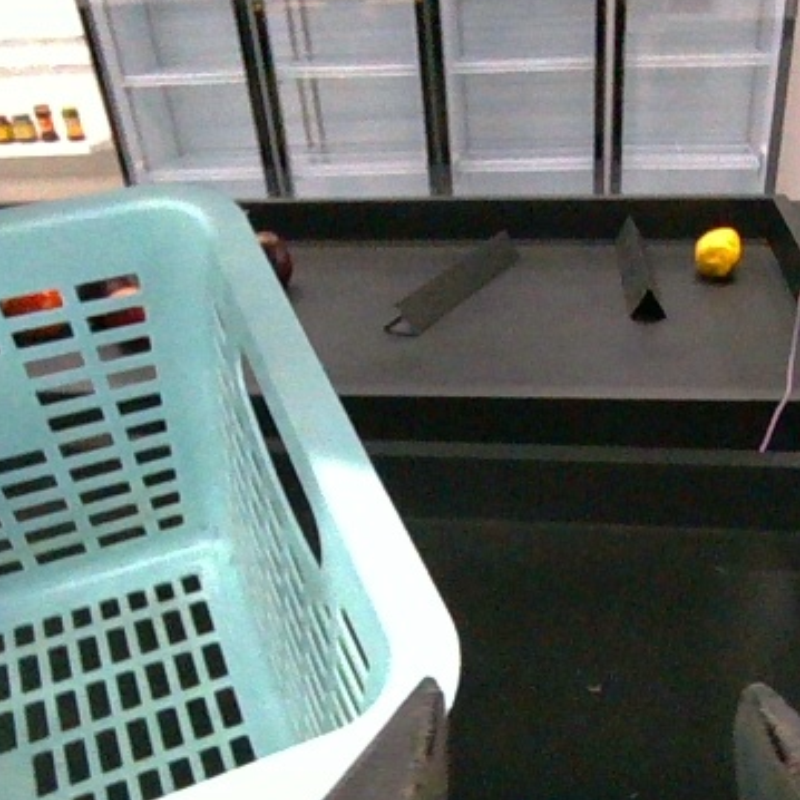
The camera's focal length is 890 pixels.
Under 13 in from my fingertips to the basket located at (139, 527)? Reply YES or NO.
NO.
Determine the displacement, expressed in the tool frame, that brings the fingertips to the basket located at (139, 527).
Left 8.0 in, down 6.4 in, forward 12.3 in.
